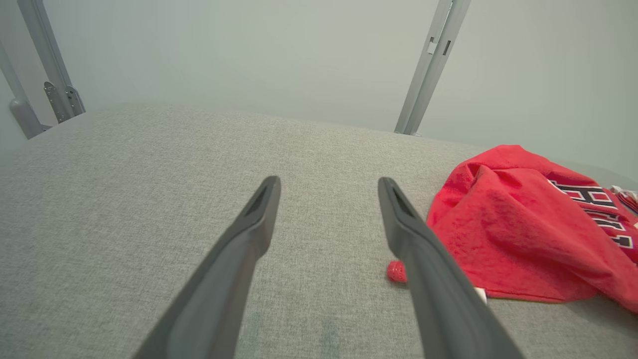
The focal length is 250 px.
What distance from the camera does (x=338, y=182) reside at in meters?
0.273

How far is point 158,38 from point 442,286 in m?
0.784

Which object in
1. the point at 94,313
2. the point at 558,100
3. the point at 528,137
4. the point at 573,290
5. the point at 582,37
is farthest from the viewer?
the point at 528,137

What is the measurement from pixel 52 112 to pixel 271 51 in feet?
2.311

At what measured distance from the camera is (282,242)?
0.662 feet

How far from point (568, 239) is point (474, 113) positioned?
628 mm

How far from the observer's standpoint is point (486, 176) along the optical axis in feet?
0.662

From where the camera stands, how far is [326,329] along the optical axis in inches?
6.19

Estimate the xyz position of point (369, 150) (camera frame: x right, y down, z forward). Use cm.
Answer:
(7.4, -3.0, 34.7)

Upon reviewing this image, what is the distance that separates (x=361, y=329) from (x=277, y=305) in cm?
5.8

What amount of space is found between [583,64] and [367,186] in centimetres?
79.3

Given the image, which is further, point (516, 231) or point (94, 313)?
point (516, 231)

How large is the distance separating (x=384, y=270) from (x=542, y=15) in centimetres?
75.6

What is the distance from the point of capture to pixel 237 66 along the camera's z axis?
2.100 ft

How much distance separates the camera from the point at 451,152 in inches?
15.27

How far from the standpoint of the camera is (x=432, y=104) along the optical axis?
694mm

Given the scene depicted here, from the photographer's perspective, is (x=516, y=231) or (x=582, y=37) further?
(x=582, y=37)

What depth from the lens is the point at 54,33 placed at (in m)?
0.592

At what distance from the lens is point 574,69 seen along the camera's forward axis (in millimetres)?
613

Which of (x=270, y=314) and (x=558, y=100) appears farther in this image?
(x=558, y=100)

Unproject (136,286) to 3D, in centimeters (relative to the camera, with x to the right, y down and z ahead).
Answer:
(-12.2, 7.8, 16.0)

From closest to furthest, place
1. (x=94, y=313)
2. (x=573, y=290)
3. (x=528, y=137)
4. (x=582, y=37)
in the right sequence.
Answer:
(x=94, y=313), (x=573, y=290), (x=582, y=37), (x=528, y=137)

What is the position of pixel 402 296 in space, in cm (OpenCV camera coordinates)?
(6.4, 9.3, 17.9)
